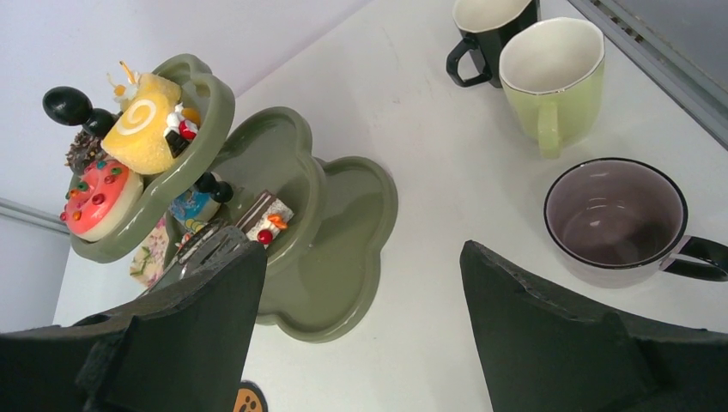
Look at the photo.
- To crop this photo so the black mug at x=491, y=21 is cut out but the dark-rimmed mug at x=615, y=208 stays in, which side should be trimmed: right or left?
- Left.
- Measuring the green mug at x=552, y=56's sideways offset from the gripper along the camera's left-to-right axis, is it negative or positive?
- Positive.
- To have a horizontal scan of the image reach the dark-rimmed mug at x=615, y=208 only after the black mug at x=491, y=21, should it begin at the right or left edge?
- Left.
